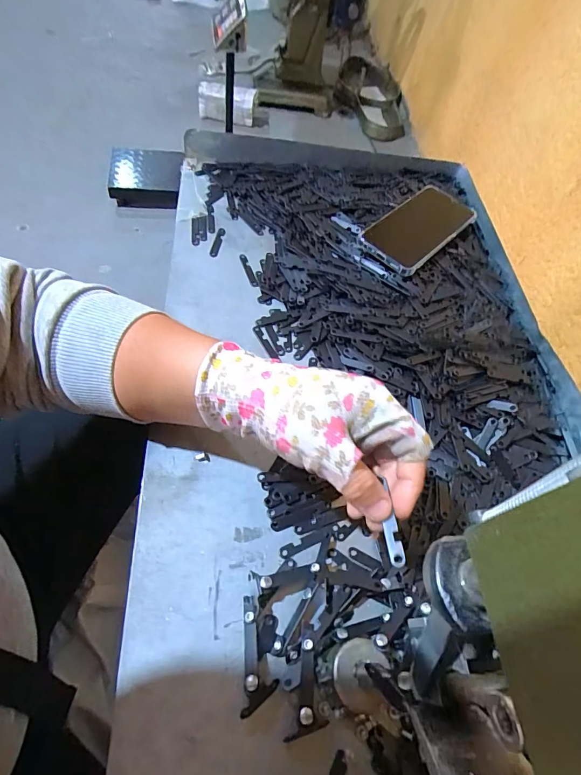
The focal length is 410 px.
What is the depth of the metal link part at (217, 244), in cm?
47.5
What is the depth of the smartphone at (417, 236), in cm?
49.2
